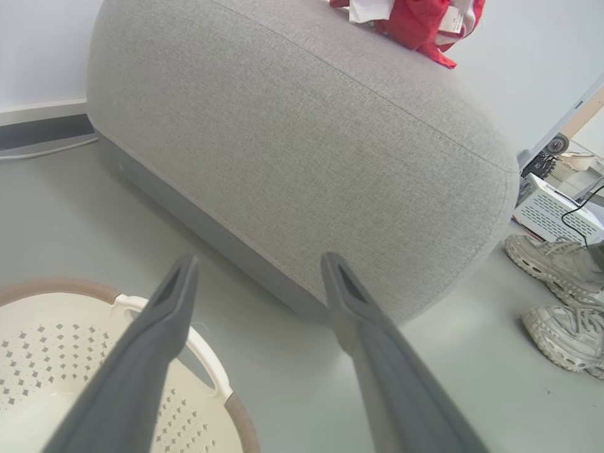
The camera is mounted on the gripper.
Determine whether the grey sofa near (303, 138) is positioned farther from the camera than the point at (90, 292). True or false?
True
Which of the white vented box near (552, 214) and the point at (97, 67) is at the front, depth-wise?
The point at (97, 67)
What's the difference between how far the point at (452, 373) is and how far the point at (213, 38) is from the camera, in centimetres?
~23.8 cm
What's the as-the-crow-flies distance from the point at (452, 373) to the white vented box near (552, 214), in centimetres?
~111.0 cm
Say which is nearer to the lens: the point at (406, 39) or the point at (399, 109).
The point at (399, 109)
distance camera the point at (11, 426)
Give it in centimetres.
~23.8 cm
Quick check: how far is the grey sofa near (303, 138) from the point at (11, 426), in centimetres?
~39.8 cm
distance the point at (97, 67) and the point at (90, 292)
Give it in centimetres.
~33.9 cm
